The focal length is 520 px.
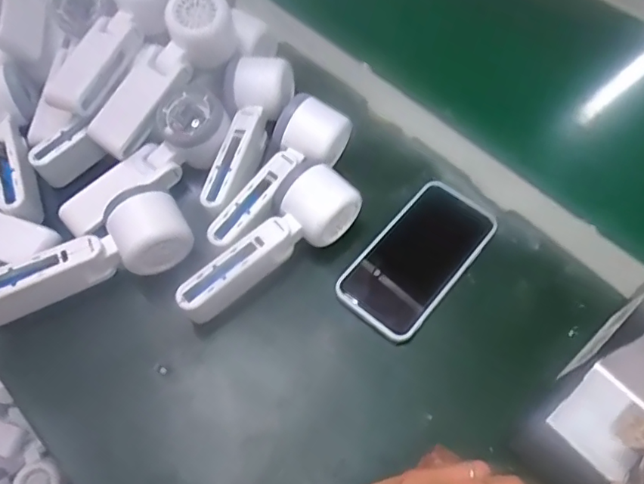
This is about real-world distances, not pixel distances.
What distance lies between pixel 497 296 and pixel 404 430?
134 millimetres

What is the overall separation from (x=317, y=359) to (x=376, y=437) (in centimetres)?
7.0

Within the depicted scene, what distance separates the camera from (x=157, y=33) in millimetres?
472

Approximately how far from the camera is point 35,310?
0.40 meters

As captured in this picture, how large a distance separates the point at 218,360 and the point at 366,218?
0.17 meters

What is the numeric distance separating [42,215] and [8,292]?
0.310 ft

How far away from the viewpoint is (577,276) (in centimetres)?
43.5

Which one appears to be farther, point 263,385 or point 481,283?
point 481,283

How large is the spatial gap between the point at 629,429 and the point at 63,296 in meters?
0.40

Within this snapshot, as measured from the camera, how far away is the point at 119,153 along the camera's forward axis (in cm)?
43.0

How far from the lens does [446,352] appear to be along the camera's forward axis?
40.9cm

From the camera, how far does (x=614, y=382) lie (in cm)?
31.8

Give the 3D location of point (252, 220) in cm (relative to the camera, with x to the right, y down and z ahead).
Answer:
(-5.6, -1.7, 41.6)

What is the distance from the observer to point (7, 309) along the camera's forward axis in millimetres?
384

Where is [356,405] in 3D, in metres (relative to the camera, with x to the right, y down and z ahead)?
(0.026, 0.121, 0.388)

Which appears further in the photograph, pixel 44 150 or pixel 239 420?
pixel 44 150

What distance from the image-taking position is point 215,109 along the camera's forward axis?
438 millimetres

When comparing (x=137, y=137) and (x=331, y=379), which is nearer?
(x=331, y=379)

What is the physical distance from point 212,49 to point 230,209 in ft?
0.48

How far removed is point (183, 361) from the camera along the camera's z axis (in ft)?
1.31

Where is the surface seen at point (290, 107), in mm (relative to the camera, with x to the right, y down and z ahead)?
(-27, -115, 446)
